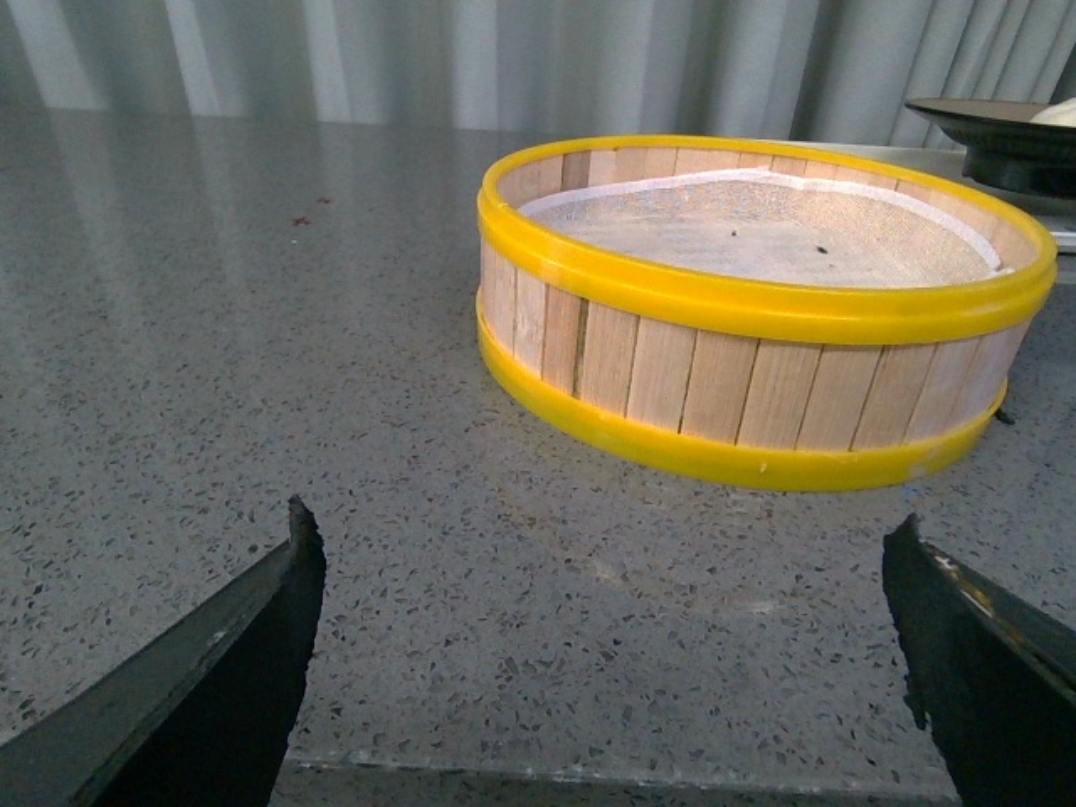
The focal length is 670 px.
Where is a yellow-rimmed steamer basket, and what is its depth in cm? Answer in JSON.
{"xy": [752, 382], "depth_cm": 19.8}
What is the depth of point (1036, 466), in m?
0.23
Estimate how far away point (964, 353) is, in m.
0.20
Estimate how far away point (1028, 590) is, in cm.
18.3
